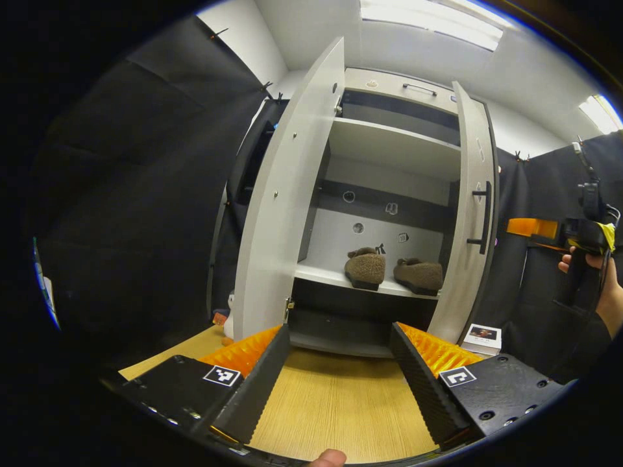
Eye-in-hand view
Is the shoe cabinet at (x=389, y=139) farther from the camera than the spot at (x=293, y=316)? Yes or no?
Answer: no
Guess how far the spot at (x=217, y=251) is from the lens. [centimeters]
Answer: around 106.6 centimetres
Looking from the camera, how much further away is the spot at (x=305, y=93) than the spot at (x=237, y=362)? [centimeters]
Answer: around 13.9 centimetres
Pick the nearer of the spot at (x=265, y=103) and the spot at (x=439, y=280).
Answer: the spot at (x=439, y=280)
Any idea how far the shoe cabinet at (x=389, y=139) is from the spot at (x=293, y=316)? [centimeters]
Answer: around 66.7 centimetres
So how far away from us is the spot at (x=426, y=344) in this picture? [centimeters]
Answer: around 9.7 centimetres
